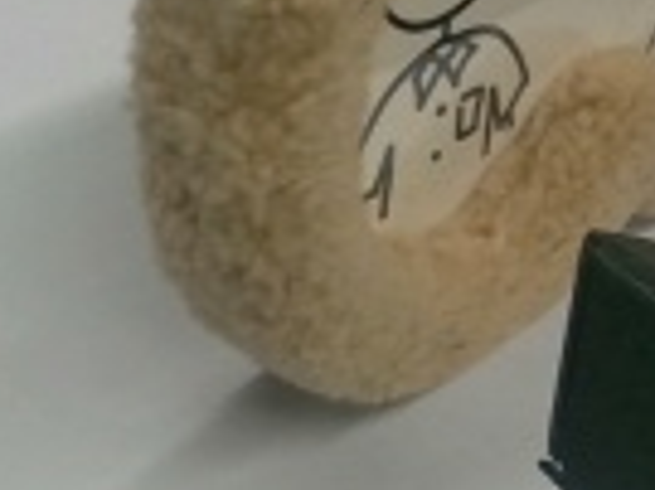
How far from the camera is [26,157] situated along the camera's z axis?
222 millimetres

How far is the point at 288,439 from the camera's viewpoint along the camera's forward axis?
0.615ft

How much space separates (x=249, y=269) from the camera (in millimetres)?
144

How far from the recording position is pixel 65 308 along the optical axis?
19.6 cm

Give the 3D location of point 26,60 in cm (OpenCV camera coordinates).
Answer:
(-7.1, -4.3, 24.4)

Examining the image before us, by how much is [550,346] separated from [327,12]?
0.112 m

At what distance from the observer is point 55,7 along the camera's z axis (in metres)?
0.261

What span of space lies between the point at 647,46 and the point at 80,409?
0.139 metres

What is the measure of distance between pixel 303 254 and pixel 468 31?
59 millimetres

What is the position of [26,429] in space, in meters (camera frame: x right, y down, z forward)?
(-0.052, 0.032, 0.174)

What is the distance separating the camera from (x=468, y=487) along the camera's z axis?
19.0 centimetres

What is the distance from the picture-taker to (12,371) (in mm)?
182

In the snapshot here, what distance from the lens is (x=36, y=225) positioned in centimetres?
20.8

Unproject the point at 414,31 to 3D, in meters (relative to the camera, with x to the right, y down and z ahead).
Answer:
(0.012, -0.033, 0.172)

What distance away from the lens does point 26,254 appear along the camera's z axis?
20.2cm

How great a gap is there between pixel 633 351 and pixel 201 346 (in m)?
0.110
